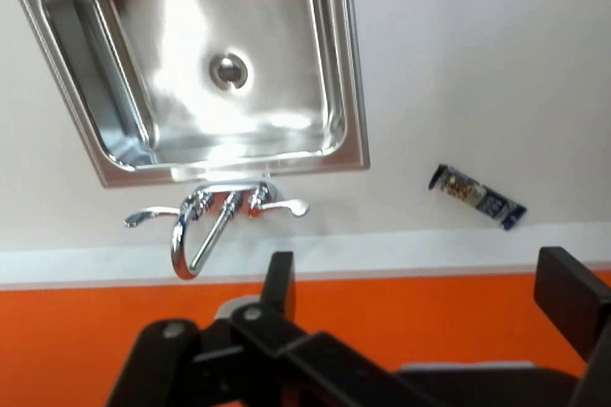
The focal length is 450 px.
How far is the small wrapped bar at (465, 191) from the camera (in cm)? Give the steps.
Real span ≈ 16.7 cm
Edges: (433, 174), (519, 220)
Span in the image = sqrt((519 - 433)^2 + (220 - 174)^2) = 98 px
Distance from the camera = focal length * real span / span in the image = 450 * 16.7 / 98 = 76.7 cm
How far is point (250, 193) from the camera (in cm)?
76.9
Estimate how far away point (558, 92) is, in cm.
63.7
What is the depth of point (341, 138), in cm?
72.6
